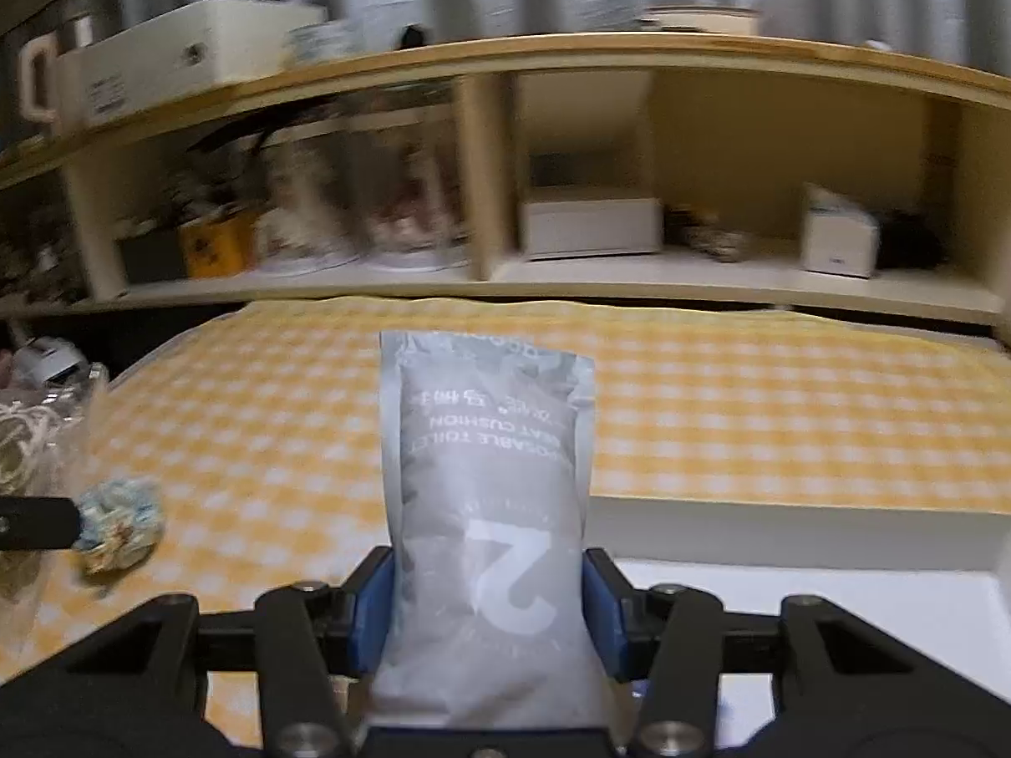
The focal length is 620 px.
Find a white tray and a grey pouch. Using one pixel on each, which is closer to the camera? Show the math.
White tray: at (983, 580), depth ≈ 32.0 cm
Grey pouch: at (490, 521), depth ≈ 12.4 cm
Compare the depths: 12.4 < 32.0
Answer: grey pouch
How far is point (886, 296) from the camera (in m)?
0.627
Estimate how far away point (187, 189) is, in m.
0.909
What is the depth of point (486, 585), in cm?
11.5
